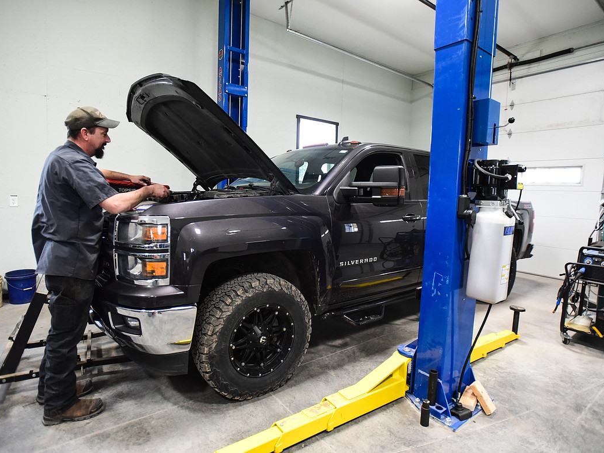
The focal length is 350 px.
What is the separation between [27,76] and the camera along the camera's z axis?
4.36 m

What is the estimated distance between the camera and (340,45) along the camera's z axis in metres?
7.53

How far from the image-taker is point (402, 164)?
3228mm

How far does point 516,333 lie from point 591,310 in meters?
0.82

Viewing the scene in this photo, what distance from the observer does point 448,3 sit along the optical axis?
188 cm

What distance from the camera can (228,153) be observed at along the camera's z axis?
2.54 meters

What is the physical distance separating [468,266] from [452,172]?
0.55 meters

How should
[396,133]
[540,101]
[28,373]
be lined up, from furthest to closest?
1. [396,133]
2. [540,101]
3. [28,373]

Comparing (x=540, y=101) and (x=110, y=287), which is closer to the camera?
(x=110, y=287)

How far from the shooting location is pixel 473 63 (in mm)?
1843

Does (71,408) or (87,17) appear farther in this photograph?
(87,17)

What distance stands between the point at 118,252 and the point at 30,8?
4270 mm

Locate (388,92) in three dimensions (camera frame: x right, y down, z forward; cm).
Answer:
(225, -350, 911)

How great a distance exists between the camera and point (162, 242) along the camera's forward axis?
6.12 ft

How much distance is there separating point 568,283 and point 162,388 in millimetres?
3538

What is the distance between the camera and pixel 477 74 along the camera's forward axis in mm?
1948

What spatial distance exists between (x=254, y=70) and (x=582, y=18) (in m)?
5.77

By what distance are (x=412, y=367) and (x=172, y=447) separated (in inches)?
57.5

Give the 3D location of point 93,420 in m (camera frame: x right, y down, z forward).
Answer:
(-1.20, 1.12, 2.05)

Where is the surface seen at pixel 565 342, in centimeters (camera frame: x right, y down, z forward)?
(246, 108, 325)

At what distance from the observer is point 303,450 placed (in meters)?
1.83

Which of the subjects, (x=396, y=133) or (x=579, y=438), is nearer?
(x=579, y=438)

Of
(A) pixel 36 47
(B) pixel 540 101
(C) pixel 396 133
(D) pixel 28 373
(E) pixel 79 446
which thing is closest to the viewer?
(E) pixel 79 446
